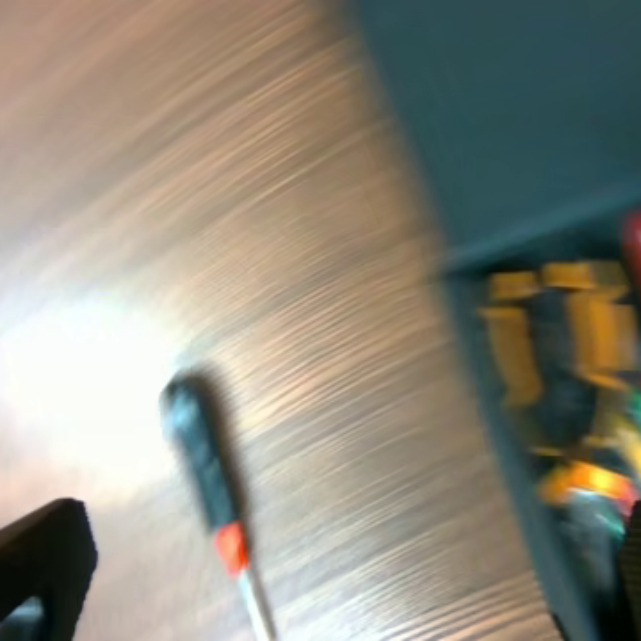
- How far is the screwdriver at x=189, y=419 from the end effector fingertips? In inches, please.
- 7.6 inches.
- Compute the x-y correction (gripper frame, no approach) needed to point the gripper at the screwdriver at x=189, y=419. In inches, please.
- Left: 3.2 inches, down: 3.5 inches.
